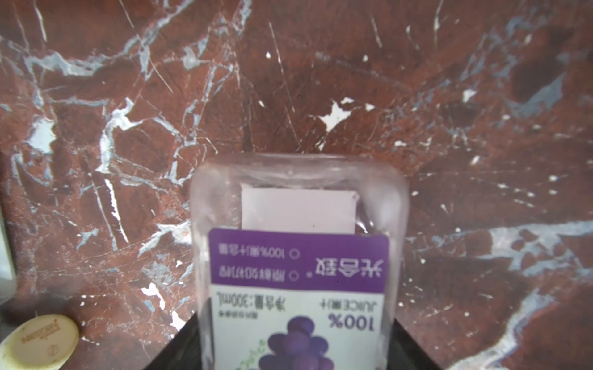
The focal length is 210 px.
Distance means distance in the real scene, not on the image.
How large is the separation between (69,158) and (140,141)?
0.046 metres

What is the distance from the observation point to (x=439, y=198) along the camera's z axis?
91 millimetres

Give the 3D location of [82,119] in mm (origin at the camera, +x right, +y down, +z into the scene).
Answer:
(-107, -33, 109)

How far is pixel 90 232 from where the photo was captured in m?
0.123

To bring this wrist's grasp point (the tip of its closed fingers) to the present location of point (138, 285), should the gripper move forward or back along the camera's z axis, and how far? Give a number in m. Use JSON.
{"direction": "forward", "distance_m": 0.031}

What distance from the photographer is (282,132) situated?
0.095m

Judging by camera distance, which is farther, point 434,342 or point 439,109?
point 434,342

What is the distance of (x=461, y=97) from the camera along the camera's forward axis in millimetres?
83

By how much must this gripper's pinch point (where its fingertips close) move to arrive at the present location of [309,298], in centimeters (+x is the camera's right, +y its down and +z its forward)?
(0.7, -2.0, -3.5)

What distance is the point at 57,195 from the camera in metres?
0.121

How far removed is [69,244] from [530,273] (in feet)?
0.797

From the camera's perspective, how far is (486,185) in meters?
0.088

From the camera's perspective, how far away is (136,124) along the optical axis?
10.5cm

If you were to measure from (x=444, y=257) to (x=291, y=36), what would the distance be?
114mm

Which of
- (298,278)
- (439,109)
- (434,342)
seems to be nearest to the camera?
(298,278)

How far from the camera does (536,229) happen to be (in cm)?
8.8

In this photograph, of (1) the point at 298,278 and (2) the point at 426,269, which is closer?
(1) the point at 298,278

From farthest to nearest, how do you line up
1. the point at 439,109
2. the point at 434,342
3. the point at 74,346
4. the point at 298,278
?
1. the point at 74,346
2. the point at 434,342
3. the point at 439,109
4. the point at 298,278

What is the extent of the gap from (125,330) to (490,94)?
8.89 inches

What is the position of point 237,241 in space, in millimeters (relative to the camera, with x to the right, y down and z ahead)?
(-14, 15, 59)

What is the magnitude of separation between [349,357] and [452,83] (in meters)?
0.099

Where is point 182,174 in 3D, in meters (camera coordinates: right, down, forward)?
(-0.054, -0.006, 0.107)

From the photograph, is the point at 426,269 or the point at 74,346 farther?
the point at 74,346

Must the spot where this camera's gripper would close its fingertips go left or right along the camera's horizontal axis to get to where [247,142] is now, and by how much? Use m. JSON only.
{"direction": "left", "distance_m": 0.018}

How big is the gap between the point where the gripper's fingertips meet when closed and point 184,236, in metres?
0.064

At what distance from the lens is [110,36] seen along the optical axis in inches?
3.85
